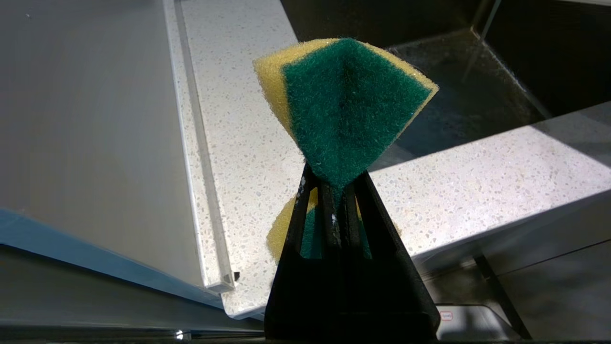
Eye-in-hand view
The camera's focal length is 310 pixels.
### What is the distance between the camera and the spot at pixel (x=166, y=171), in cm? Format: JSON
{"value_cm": 27.1}

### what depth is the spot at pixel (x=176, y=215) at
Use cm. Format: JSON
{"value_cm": 25.9}

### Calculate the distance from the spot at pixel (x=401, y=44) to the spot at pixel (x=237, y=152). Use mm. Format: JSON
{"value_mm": 559}

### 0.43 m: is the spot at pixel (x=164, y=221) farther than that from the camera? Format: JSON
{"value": false}

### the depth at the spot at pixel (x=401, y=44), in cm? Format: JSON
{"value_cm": 73.9}

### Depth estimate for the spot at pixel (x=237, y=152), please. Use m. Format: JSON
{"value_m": 0.372}

